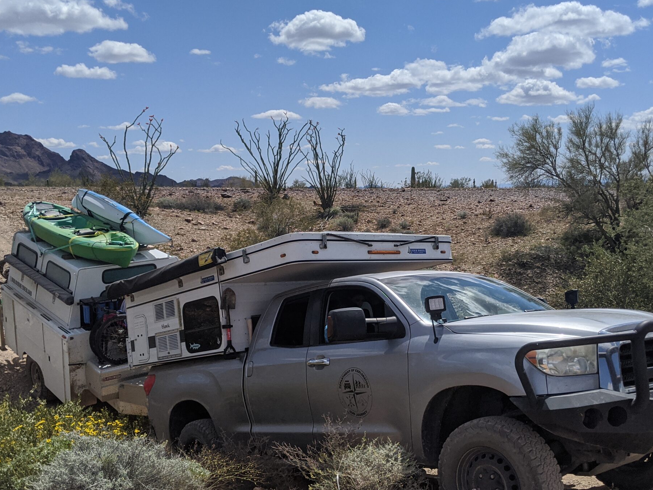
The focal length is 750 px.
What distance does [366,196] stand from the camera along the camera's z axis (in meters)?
32.8

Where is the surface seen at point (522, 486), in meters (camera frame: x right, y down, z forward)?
(1.23, 1.52, 4.58)

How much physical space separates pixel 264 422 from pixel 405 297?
1910 millimetres

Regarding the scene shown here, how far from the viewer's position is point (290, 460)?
5.98 metres

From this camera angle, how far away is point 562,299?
45.0 ft

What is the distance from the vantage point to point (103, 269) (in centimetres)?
1095

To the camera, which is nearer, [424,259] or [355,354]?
[355,354]

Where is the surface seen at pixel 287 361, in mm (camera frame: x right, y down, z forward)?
(-336, 1005, 6425)

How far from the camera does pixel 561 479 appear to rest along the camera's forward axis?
16.8 ft

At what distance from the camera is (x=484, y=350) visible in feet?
16.2

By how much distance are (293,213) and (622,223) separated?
468 inches

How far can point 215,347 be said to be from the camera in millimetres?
7156

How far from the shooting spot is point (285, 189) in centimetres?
3230

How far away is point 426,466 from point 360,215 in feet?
73.6

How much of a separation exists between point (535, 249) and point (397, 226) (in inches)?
252

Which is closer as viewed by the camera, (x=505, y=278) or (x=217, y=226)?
(x=505, y=278)

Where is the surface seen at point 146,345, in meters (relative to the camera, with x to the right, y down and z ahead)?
(-1.97, 1.11, 8.26)

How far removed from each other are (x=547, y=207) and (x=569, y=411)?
61.6ft

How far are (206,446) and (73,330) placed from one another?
13.6 feet

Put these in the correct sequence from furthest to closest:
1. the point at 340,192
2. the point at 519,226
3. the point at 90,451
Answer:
the point at 340,192 > the point at 519,226 > the point at 90,451

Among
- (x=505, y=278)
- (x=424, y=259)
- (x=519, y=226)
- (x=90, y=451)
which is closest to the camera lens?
(x=90, y=451)

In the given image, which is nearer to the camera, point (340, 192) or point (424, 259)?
point (424, 259)

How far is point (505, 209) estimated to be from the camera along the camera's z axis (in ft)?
86.2
